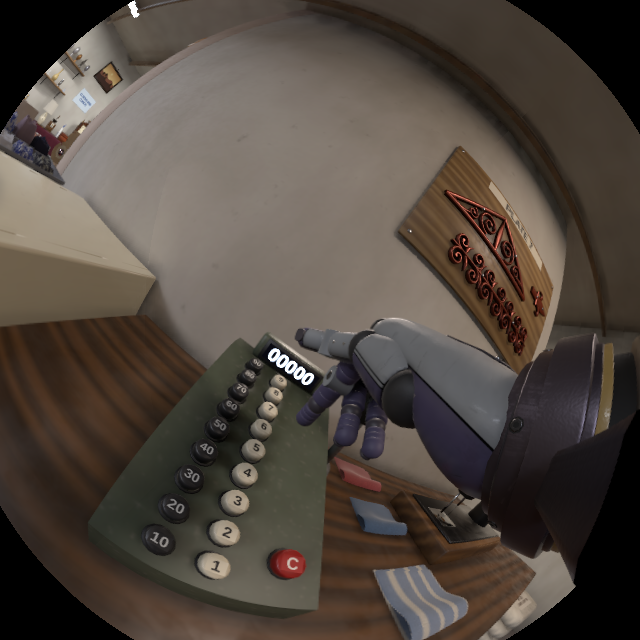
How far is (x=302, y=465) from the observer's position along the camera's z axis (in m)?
0.210

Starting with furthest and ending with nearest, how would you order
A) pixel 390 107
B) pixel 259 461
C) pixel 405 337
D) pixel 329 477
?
1. pixel 390 107
2. pixel 329 477
3. pixel 259 461
4. pixel 405 337

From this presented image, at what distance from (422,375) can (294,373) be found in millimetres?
270

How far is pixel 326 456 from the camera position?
9.59 inches

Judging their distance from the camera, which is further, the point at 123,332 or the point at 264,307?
the point at 264,307

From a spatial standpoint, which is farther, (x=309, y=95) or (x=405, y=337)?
(x=309, y=95)

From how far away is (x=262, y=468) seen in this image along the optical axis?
17.7cm

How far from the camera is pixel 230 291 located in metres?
0.511

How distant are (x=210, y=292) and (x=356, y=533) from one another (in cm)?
59.7

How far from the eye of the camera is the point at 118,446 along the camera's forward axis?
5.64 inches

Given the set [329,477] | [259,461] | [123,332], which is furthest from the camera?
[329,477]

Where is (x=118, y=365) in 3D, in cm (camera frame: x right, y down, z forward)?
(-31.7, 7.1, 24.4)

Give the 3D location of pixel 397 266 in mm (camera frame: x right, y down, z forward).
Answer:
(213, -147, 575)

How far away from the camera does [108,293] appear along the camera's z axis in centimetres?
31.1

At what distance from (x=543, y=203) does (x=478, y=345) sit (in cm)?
114.6

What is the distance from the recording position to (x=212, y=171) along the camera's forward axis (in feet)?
1.569

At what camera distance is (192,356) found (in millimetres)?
502

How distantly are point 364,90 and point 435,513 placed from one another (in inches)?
53.58

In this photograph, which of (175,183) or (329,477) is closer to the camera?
(329,477)

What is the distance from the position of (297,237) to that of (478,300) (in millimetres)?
609

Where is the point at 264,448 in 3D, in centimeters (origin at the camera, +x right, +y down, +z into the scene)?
(-5.3, 12.4, 18.6)

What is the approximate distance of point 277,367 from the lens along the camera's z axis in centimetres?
31.8

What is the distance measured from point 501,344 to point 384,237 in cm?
61.0
